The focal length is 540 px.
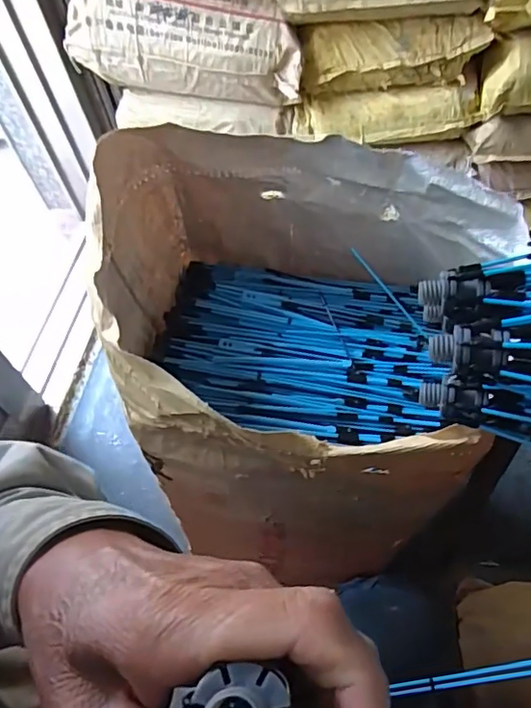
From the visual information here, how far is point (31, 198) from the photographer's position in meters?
2.010

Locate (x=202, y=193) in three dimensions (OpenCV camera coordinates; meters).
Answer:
(-0.064, -0.176, 0.633)

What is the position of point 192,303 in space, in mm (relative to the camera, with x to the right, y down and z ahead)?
(-76, -54, 630)

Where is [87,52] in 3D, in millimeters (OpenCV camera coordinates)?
(-340, -593, 1185)

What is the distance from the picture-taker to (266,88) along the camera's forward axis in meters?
1.192

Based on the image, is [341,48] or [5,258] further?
[5,258]

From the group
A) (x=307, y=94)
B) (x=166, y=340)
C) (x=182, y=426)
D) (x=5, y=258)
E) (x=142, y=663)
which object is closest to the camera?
(x=142, y=663)

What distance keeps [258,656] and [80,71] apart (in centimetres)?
135.7

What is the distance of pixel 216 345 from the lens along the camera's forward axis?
0.595 metres

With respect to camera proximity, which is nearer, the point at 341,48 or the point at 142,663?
the point at 142,663

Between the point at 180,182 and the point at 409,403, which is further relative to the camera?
the point at 180,182

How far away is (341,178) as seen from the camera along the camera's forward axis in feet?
1.926

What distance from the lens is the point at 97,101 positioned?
4.366 ft

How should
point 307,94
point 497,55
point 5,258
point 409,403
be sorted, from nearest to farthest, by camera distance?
point 409,403 < point 497,55 < point 307,94 < point 5,258

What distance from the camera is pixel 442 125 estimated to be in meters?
1.179

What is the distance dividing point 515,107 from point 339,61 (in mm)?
375

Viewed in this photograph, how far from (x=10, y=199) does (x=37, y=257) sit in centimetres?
21.4

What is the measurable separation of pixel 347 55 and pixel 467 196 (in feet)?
2.497

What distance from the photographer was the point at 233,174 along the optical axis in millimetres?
604

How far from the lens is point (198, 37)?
1.133 metres

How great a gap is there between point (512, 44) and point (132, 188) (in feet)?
2.909

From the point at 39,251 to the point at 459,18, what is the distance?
5.434 ft

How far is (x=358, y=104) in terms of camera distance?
1213 mm
